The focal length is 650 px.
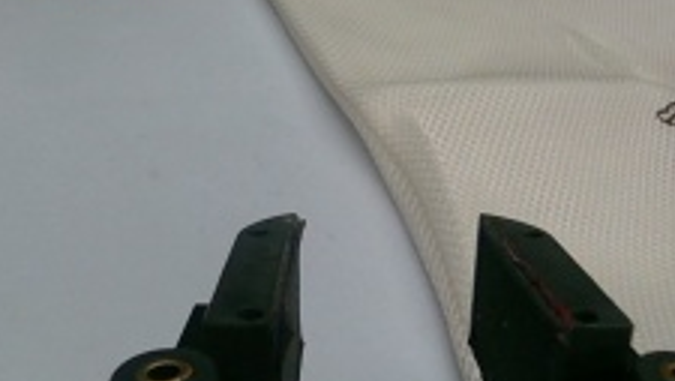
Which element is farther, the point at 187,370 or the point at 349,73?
the point at 349,73

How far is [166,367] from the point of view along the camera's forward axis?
2.74 inches

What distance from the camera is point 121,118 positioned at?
0.298 metres

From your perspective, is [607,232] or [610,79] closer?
[607,232]

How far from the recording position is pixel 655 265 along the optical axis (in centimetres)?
26.6

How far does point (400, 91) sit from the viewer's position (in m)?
0.304

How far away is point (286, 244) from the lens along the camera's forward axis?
0.312ft

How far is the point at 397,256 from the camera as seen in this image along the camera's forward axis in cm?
26.1

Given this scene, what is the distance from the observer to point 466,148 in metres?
0.292

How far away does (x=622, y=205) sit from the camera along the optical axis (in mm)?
288

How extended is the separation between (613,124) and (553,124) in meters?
0.035

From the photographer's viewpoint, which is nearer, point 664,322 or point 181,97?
point 664,322

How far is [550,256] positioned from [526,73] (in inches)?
11.48

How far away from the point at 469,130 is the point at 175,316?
15.6 centimetres

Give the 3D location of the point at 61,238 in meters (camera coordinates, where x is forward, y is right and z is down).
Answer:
(0.242, -0.104, 0.018)

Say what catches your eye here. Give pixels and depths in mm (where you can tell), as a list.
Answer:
- mesh bag (619,112)
- bare board (64,145): 280 mm

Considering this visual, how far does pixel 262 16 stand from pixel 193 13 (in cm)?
3.9

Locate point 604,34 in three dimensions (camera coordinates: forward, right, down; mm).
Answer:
(416, 167, -97)
